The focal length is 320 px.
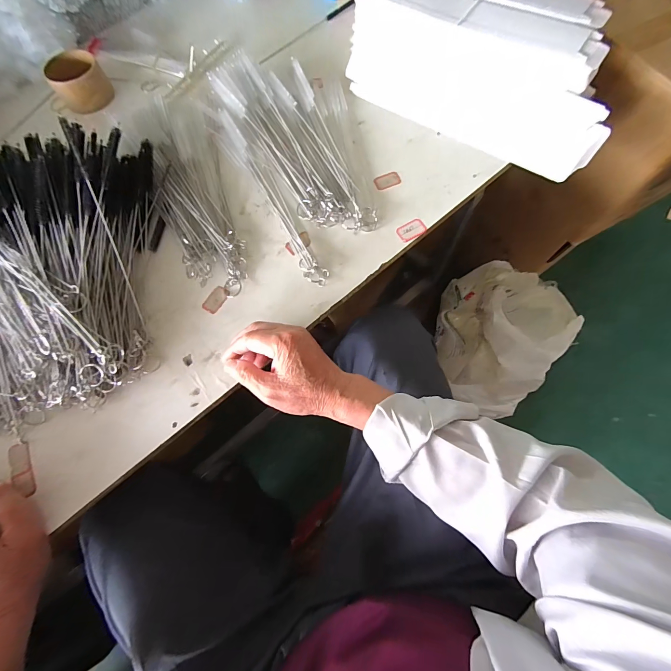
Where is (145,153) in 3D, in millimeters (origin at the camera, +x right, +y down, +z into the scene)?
(-257, -247, 438)

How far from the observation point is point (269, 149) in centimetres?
46.3

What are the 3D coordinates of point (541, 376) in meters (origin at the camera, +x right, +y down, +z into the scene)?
(0.358, 0.071, 0.564)

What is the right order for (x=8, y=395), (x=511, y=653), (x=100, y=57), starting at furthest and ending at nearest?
(x=100, y=57) → (x=8, y=395) → (x=511, y=653)

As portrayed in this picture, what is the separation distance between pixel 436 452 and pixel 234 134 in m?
0.49

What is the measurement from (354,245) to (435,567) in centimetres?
39.2

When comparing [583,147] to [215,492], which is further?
[215,492]

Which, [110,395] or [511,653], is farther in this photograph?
[110,395]

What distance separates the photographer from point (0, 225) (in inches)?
14.81

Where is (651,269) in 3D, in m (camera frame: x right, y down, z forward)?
(1.080, -0.226, 1.104)

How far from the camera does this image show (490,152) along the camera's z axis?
1.502 ft

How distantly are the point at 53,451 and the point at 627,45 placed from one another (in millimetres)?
922

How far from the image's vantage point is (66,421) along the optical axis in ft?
1.22

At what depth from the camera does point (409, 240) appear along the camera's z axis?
0.42m

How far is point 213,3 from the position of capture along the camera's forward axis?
1.931 ft

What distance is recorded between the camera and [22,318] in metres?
0.37

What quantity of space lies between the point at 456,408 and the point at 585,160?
385mm

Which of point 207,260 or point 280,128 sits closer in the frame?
point 207,260

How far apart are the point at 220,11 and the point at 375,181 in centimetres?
46.6

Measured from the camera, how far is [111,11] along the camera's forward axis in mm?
556

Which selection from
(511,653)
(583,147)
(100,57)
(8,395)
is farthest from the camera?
(100,57)

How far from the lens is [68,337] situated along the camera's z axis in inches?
13.91

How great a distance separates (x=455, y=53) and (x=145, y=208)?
1.562 feet
